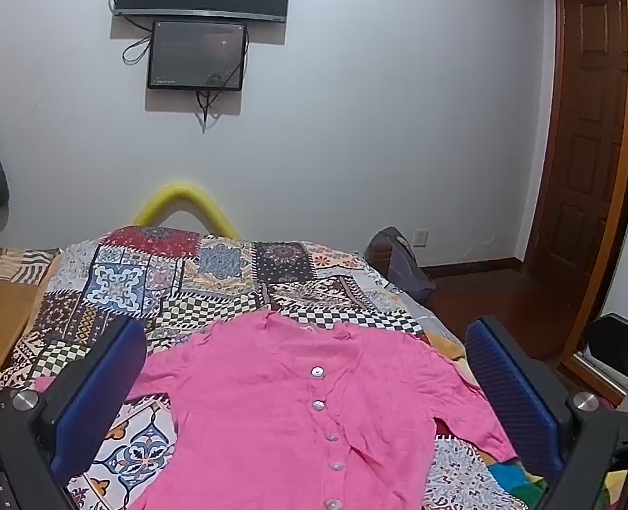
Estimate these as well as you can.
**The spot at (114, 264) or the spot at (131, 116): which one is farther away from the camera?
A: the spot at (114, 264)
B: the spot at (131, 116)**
B: the spot at (131, 116)

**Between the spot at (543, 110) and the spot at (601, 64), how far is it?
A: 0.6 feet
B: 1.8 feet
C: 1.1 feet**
B: 1.8 feet

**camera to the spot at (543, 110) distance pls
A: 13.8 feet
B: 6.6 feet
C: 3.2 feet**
B: 6.6 feet

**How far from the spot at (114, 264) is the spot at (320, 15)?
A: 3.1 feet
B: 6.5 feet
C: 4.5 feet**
C: 4.5 feet

